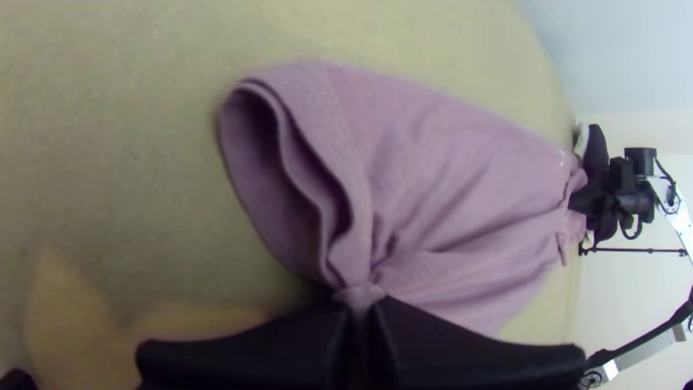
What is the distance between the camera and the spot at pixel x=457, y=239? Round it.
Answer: about 0.15 m
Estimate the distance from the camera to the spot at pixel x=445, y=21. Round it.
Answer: about 0.18 m
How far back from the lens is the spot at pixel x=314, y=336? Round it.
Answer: about 0.06 m
